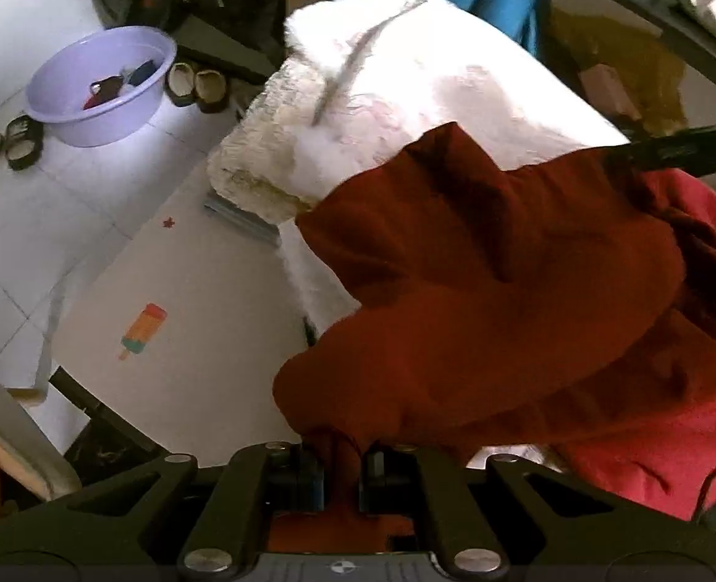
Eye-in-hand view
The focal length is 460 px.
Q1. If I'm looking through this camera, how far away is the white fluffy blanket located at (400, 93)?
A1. ~359 mm.

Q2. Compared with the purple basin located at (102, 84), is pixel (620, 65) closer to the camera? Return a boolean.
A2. True

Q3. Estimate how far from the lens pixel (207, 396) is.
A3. ~323 mm.

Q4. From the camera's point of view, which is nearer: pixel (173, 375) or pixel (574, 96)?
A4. Pixel (173, 375).

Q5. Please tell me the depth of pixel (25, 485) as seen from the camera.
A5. ~300 mm.

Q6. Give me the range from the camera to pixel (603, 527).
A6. ~60 mm.

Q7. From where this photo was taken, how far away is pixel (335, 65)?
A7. ~363 mm.

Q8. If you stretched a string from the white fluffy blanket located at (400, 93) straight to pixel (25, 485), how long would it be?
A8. ~469 mm.

